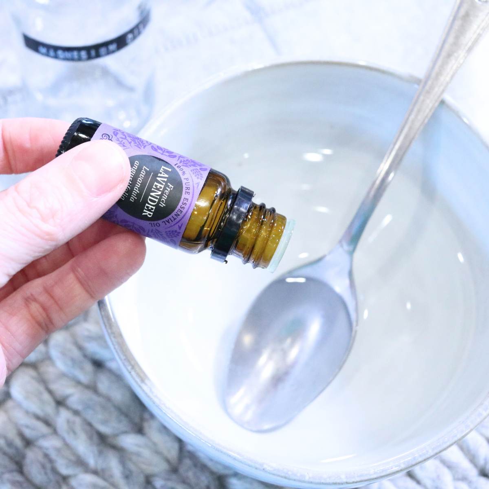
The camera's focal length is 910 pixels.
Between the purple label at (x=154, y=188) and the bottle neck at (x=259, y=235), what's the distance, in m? About 0.03 m.
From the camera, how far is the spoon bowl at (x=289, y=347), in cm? 27 cm from the camera.
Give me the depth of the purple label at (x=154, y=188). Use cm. 22 cm, roughly.
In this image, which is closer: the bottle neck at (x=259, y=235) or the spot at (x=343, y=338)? The bottle neck at (x=259, y=235), it seems.
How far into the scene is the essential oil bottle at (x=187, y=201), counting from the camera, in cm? Close to 22 cm.
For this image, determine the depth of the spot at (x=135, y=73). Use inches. 13 in from the camera.
